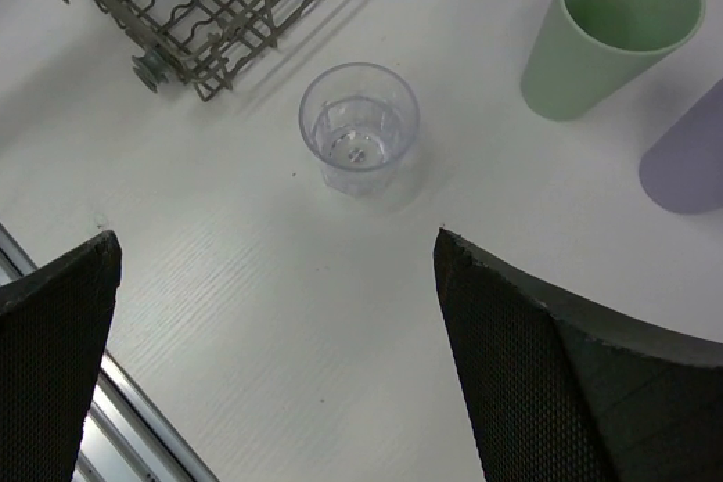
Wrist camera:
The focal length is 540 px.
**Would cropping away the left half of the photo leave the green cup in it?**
Yes.

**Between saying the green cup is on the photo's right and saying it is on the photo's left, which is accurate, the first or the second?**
The first.

